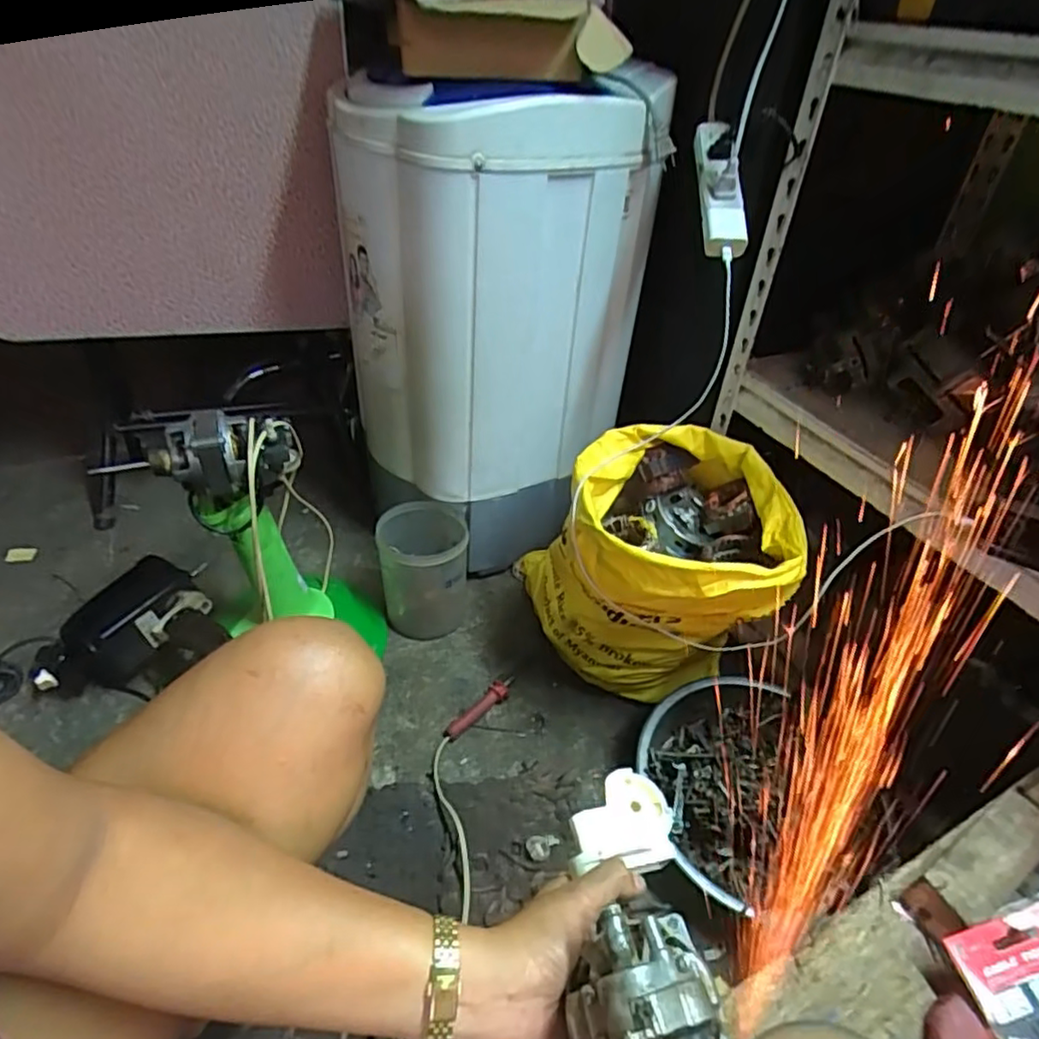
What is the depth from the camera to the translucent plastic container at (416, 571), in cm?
100.4
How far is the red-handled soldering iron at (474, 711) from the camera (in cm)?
92.7
